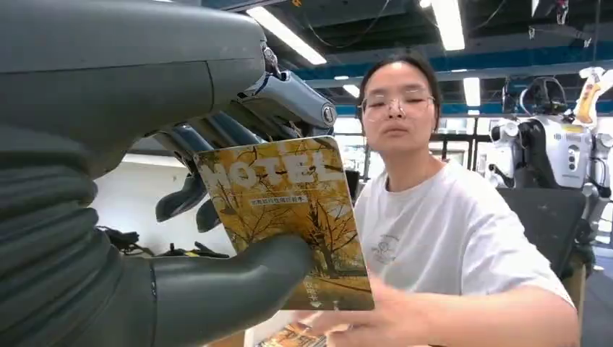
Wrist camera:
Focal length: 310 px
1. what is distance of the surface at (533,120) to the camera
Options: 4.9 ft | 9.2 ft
4.9 ft
